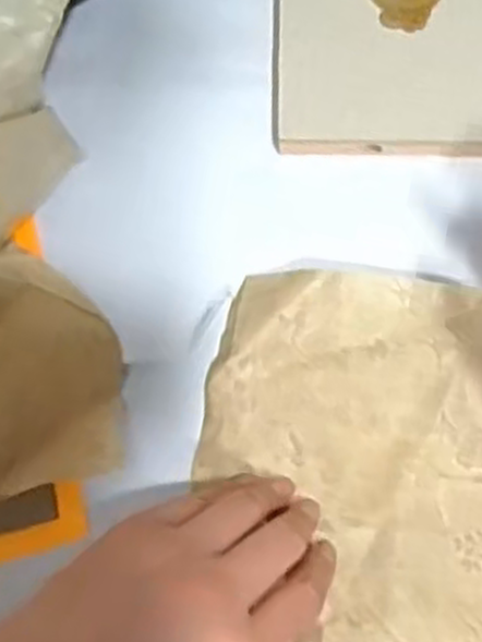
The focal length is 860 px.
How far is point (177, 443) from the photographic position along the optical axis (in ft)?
1.360

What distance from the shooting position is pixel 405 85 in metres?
0.472

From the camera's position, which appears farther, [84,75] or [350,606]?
[84,75]

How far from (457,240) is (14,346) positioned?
0.227 meters

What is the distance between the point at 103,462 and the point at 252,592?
11.4 centimetres

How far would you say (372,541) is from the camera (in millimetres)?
392

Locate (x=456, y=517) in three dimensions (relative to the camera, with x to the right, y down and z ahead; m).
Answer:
(0.099, 0.090, 0.394)

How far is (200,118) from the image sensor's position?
1.589ft

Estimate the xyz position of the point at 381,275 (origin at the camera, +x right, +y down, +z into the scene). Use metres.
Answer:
(0.070, -0.023, 0.422)

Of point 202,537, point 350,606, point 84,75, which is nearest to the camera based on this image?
point 202,537

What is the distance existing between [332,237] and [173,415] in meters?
0.126

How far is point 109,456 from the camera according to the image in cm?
41.1

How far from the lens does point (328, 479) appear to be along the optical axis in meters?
0.404

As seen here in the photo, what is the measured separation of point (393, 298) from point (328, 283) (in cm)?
3.3

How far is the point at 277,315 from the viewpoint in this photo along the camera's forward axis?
0.422 metres

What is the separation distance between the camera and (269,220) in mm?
462

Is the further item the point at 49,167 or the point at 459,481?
the point at 49,167

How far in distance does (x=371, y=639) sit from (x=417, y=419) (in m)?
0.100

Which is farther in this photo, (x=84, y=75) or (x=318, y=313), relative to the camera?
(x=84, y=75)

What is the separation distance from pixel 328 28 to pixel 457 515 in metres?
0.279

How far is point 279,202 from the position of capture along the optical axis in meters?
0.465

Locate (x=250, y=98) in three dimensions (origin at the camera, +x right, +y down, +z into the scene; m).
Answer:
(0.005, -0.128, 0.487)

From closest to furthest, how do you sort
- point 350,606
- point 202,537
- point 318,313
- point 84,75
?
point 202,537, point 350,606, point 318,313, point 84,75
